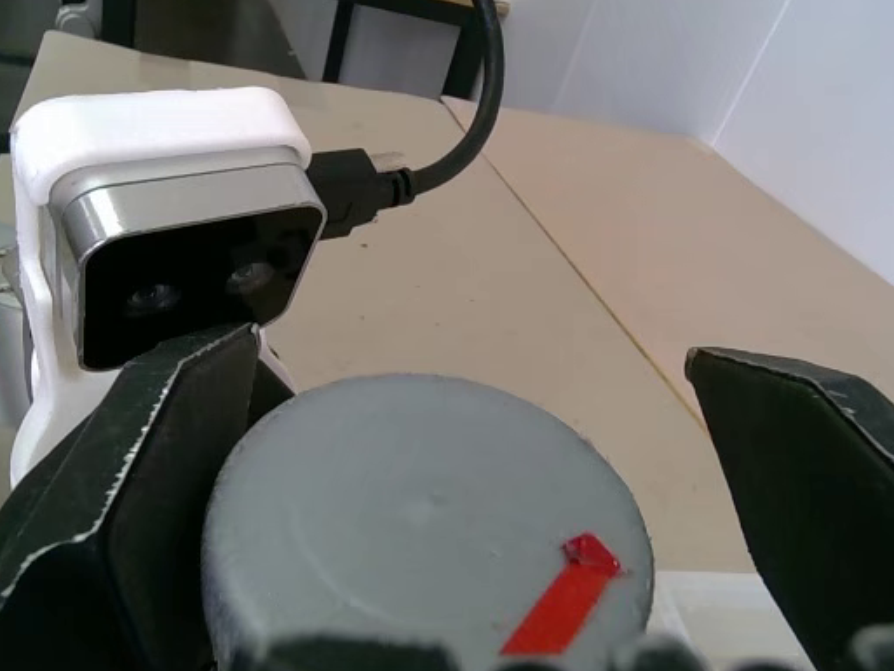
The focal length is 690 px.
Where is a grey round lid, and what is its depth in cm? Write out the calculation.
Position in the image: (396, 508)
Opposite edges: (210, 508), (650, 559)
Size in the image = √((650 - 210)² + (559 - 508)²) = 443 px
Physical size ≈ 4.3 cm
Distance from the camera = focal length × physical size / size in the image = 690 × 4.3 / 443 = 6.7 cm
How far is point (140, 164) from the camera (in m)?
0.103
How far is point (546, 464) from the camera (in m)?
0.074
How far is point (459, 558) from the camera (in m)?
0.063
